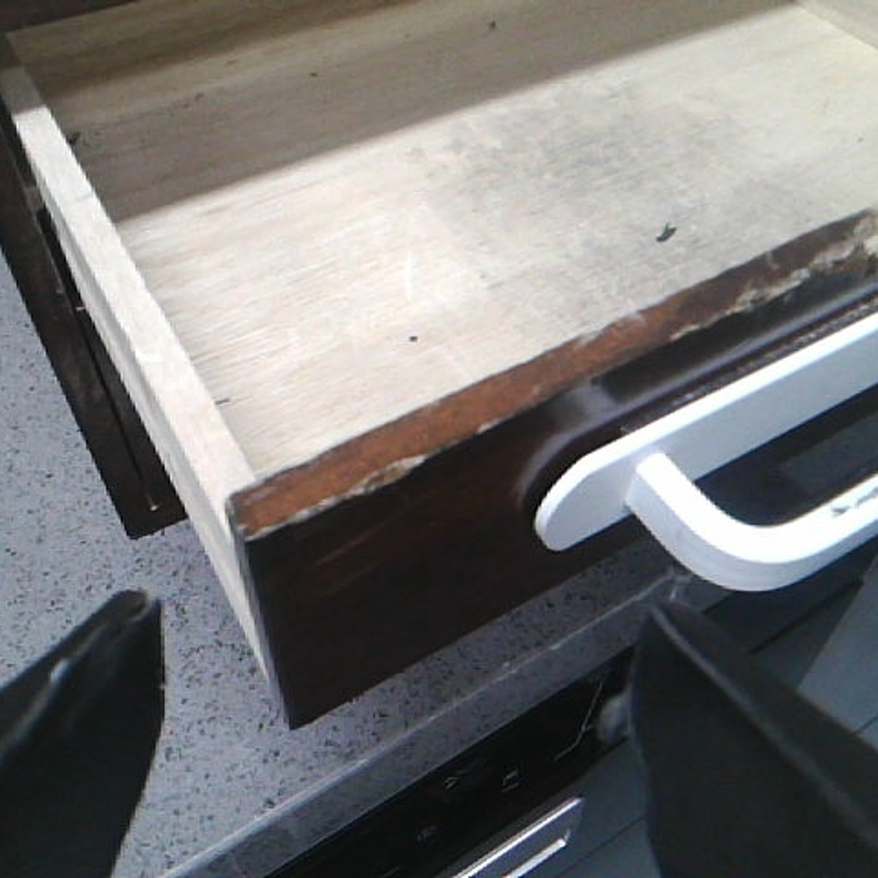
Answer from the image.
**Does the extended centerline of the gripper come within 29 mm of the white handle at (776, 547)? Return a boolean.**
false

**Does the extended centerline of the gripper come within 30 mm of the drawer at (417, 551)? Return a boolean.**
true

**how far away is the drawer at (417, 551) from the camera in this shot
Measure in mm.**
162 mm

